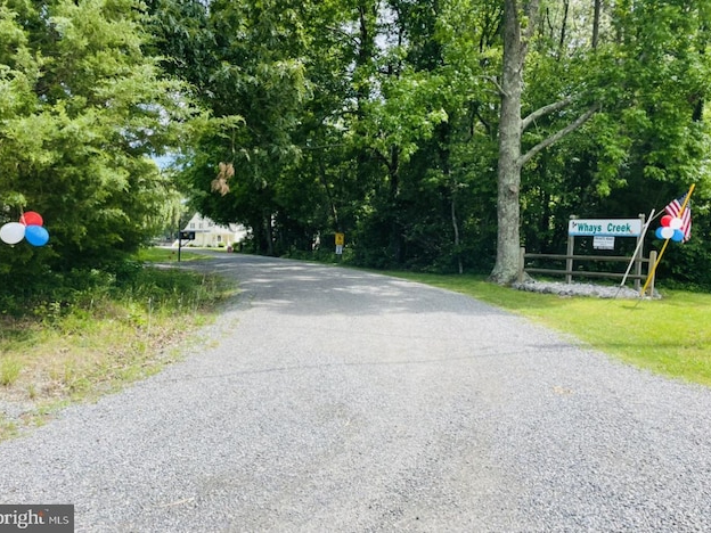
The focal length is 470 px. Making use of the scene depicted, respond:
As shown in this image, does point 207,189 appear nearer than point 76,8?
No

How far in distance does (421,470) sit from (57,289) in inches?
284

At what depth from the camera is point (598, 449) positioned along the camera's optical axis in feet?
11.4

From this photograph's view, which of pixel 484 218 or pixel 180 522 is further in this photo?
pixel 484 218

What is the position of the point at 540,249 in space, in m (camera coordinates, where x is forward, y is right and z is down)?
(18.65, 7.28, -0.65)

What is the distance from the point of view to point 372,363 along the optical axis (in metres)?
5.63

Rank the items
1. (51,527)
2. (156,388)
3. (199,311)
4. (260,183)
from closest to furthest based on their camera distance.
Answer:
1. (51,527)
2. (156,388)
3. (199,311)
4. (260,183)

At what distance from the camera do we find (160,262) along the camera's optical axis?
777 inches

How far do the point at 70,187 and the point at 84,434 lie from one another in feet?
12.9

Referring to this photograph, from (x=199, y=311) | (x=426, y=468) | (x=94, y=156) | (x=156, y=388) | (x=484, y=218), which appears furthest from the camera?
(x=484, y=218)

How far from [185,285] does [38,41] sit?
561cm

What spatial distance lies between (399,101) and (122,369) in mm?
10370

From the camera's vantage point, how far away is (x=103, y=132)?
6.30 metres

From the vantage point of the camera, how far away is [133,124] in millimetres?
6914

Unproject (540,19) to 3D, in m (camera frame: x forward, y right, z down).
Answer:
(18.94, 7.40, -9.85)

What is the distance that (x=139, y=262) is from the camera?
1210 cm

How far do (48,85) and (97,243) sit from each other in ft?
8.39

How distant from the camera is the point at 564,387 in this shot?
487 centimetres

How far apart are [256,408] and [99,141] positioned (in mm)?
4407

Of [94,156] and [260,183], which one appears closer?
[94,156]

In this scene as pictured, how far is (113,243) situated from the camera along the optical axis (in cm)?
890

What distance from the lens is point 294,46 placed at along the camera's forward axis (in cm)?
1337

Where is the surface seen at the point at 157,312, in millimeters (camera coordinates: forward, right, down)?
(8194, -3435, 802)
